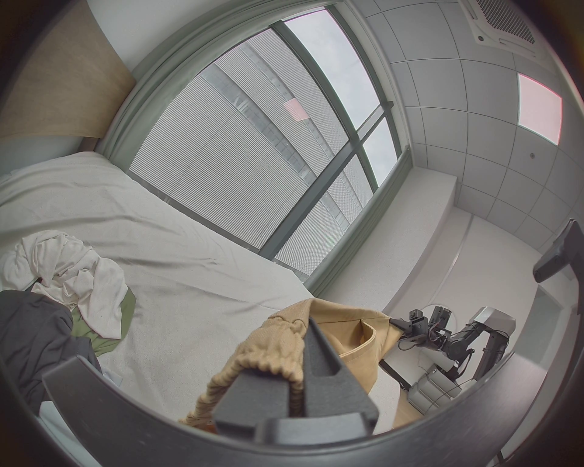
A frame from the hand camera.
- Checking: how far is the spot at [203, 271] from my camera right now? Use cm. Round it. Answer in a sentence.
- Seen from the camera, the spot at [203, 271] lies at a depth of 58 centimeters.
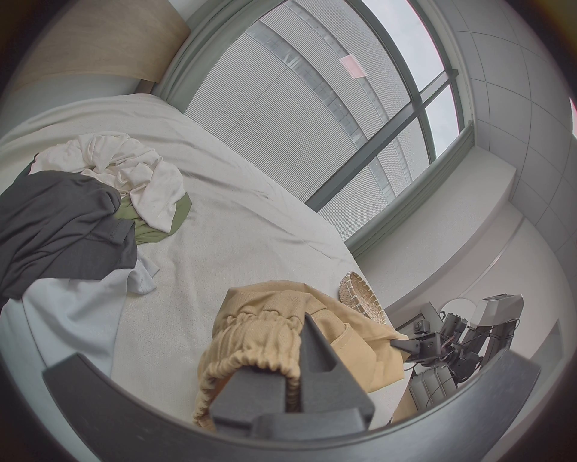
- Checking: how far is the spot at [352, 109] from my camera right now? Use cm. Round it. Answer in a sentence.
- Seen from the camera, the spot at [352, 109] lies at a depth of 106 centimeters.
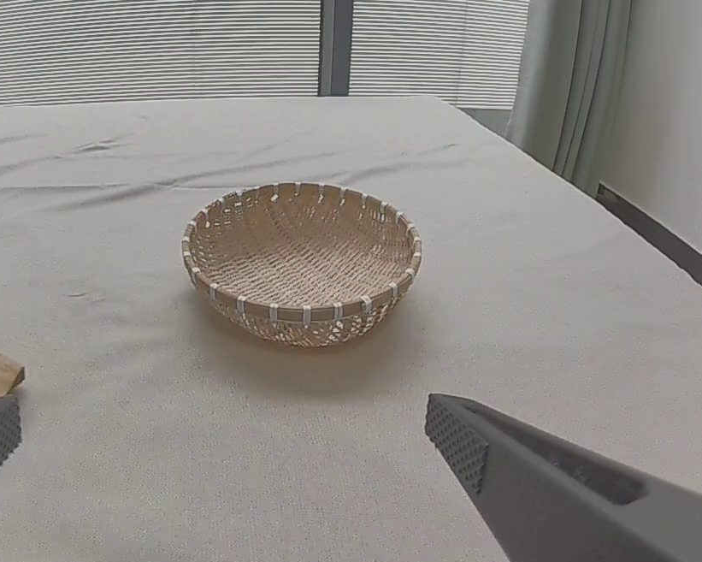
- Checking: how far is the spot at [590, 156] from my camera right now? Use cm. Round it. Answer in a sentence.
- Seen from the camera, the spot at [590, 156] lies at a depth of 162 centimeters.
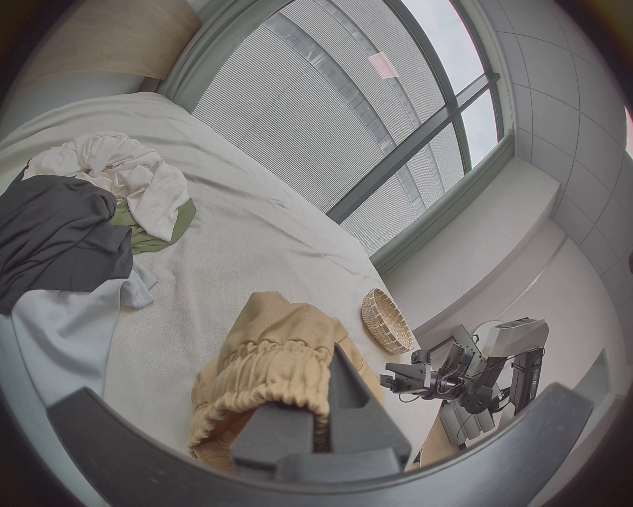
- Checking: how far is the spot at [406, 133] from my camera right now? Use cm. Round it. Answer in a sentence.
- Seen from the camera, the spot at [406, 133] lies at a depth of 119 centimeters.
